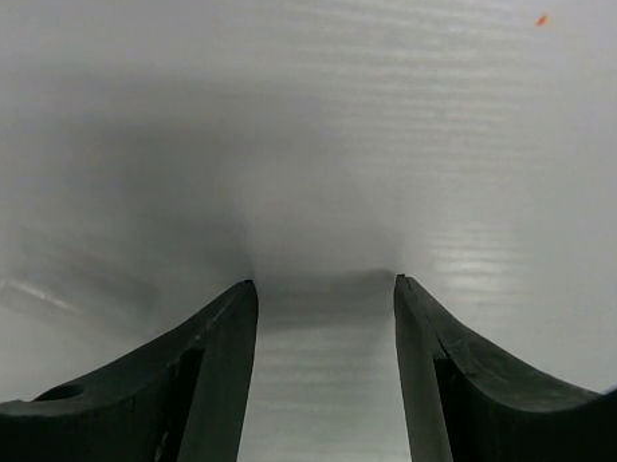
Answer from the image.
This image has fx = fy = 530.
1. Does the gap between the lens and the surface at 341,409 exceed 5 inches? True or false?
True.
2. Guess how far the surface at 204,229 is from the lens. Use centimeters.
I'd estimate 14.7 centimeters.
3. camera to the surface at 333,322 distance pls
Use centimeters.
Looks like 16.0 centimeters.
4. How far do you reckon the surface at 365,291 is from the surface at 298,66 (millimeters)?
My estimate is 67 millimeters.
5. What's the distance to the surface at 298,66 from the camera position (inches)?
Depth: 5.2 inches.
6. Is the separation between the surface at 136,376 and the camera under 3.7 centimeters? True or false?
False.
